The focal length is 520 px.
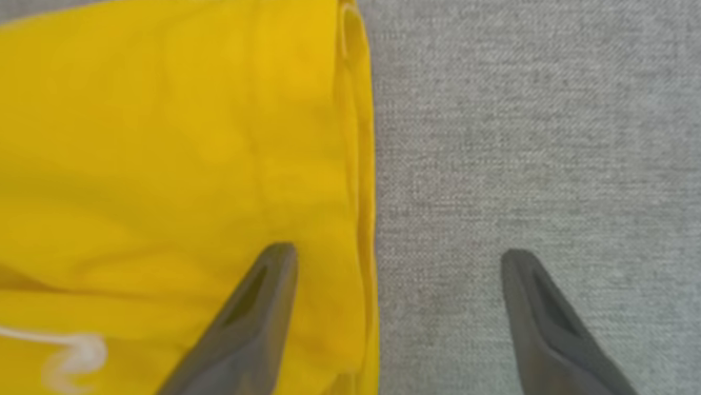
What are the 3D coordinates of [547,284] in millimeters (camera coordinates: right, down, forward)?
(35, 16, 91)

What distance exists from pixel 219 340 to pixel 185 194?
0.035 m

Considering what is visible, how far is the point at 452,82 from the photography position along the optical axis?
0.120 metres

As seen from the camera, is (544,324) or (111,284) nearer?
(544,324)

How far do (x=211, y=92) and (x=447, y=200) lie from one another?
0.057 m

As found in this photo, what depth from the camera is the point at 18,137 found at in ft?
0.339

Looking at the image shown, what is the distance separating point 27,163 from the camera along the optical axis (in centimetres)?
10.5

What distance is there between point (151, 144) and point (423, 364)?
7.8 centimetres

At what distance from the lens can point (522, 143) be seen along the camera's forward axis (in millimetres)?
118

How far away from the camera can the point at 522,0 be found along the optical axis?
0.118 m

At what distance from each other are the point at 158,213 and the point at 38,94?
3.2 centimetres

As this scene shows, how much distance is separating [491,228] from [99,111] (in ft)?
0.282

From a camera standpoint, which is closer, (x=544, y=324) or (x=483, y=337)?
(x=544, y=324)

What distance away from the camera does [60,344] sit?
11.8 centimetres

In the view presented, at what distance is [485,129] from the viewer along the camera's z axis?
0.119 meters

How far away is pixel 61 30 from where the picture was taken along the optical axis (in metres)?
0.106

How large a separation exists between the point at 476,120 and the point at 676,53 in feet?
0.155

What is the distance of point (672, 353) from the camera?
0.115m

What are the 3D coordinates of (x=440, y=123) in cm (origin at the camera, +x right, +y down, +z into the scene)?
(2.1, -1.7, 12.1)

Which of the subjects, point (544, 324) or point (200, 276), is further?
point (200, 276)

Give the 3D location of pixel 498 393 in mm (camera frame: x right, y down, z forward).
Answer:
(35, 47, 122)
